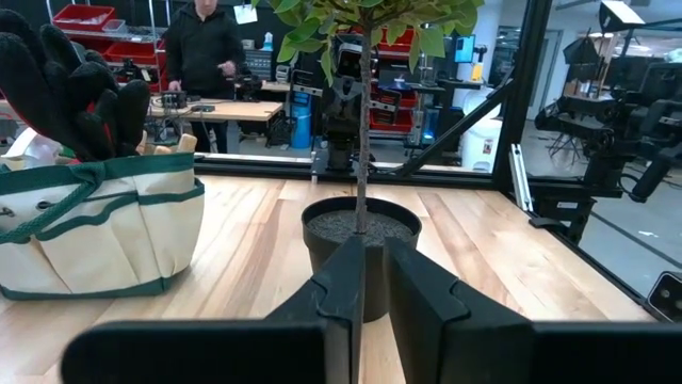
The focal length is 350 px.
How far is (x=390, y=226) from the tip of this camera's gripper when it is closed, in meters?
0.26

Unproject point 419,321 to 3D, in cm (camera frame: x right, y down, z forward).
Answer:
(1.6, 2.6, 7.1)

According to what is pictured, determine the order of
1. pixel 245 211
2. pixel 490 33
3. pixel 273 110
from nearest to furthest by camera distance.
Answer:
pixel 245 211 < pixel 273 110 < pixel 490 33

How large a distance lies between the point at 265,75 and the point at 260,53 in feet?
0.93

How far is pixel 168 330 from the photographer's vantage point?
3.5cm

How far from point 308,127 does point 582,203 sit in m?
3.86

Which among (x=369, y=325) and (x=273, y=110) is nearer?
(x=369, y=325)

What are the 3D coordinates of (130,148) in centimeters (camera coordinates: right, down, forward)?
(-21.3, -4.6, 34.1)

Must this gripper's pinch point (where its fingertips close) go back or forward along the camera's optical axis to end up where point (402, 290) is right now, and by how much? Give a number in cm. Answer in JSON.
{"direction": "back", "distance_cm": 2.7}

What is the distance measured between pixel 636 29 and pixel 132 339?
5.73m

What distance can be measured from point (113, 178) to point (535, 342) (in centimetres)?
37.1

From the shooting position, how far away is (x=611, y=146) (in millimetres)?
729

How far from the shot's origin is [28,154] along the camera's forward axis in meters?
0.32

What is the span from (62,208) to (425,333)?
1.096ft

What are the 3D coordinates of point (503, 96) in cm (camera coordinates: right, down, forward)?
(33.0, -20.4, 70.9)

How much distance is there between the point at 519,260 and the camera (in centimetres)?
48.3

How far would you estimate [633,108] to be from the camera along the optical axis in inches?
27.20

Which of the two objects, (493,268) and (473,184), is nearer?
(493,268)

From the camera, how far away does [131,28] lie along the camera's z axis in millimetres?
4378

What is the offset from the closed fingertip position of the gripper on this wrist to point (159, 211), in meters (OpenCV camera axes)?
(-0.195, -0.002, 0.234)

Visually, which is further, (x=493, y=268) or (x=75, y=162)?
(x=493, y=268)

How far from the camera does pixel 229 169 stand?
0.76 meters

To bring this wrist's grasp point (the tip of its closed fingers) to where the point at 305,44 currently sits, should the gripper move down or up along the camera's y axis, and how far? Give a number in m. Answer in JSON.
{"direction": "up", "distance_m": 0.145}

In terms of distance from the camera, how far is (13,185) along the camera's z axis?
28.7 centimetres

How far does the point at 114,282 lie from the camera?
33.9cm

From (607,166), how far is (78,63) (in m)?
0.95

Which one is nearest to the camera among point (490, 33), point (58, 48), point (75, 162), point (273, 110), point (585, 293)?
point (58, 48)
